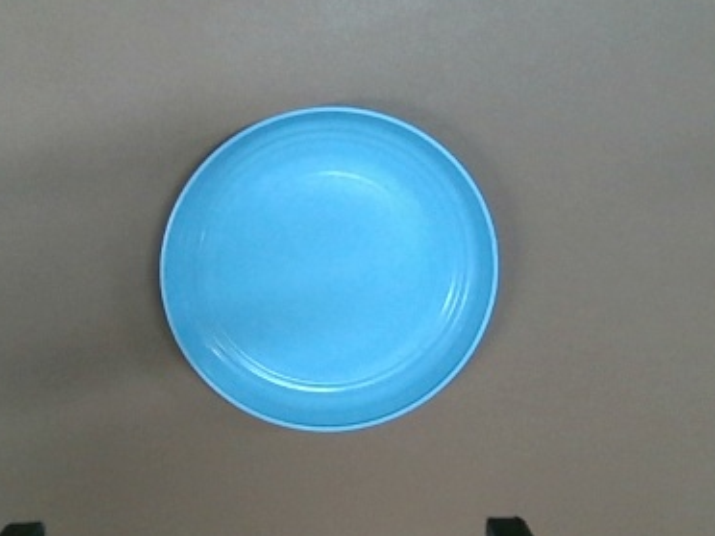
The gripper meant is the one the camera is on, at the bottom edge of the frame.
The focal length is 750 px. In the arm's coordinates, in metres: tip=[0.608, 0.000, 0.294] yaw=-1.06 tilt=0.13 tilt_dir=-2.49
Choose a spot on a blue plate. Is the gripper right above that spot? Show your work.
Blue plate: at (327, 260)
Where the gripper would land: (284, 240)
Offset right in the image ≈ 0.026 m
Offset up in the image ≈ -0.013 m
Image right, in the arm's axes = (cos(yaw), sin(yaw)) = (cos(-1.06), sin(-1.06)) = (0.489, -0.872)
Image up, in the arm's axes = (-sin(yaw), cos(yaw)) = (0.872, 0.489)
Move = offset right × image right + offset up × image up = 0.026 × (0.489, -0.872) + (-0.013) × (0.872, 0.489) = (0.001, -0.029) m
Goal = tip + move = (0.608, 0.000) + (0.001, -0.029) = (0.609, -0.029) m
Distance to move = √(0.001² + (-0.029)²) = 0.029 m
Lined up (within 0.02 m)? 0.029 ≥ 0.02, so no
